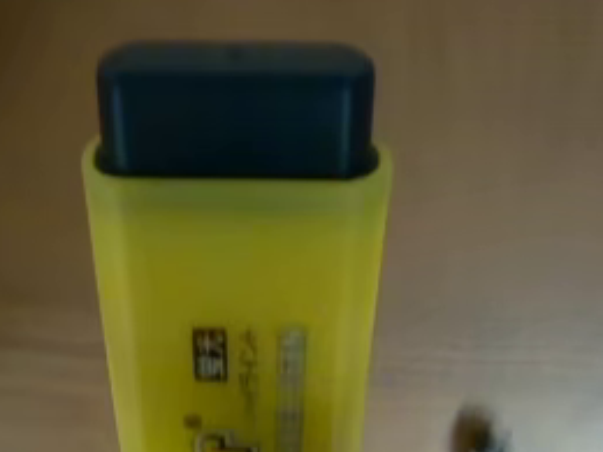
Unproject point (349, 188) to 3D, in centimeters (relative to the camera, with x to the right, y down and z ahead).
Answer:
(0.4, -0.3, 6.4)

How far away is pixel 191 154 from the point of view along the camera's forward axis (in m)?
0.064

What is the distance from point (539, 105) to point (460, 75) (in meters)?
0.030

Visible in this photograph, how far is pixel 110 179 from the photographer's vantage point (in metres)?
0.063

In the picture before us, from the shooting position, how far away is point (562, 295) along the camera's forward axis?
0.284 meters

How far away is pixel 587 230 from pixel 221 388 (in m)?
0.239

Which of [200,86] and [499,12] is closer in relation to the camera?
[200,86]

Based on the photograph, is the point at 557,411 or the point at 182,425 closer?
the point at 182,425

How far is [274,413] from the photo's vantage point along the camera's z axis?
72 millimetres

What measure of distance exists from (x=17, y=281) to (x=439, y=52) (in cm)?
18.1

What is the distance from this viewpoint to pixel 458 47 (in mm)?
276

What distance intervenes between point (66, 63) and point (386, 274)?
143 mm

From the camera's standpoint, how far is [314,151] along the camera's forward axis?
2.51 inches

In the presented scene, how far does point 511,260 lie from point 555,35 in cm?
8.1

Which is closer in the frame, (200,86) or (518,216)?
(200,86)

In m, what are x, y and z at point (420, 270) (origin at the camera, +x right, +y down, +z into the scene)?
(0.044, 0.017, 0.284)

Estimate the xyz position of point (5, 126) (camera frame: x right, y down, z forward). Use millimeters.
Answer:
(-113, -38, 282)

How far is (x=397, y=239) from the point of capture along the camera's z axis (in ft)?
0.929

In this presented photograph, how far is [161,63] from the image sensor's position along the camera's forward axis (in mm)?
63

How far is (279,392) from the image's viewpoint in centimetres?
7.1

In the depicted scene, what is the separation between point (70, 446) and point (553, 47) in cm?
23.7
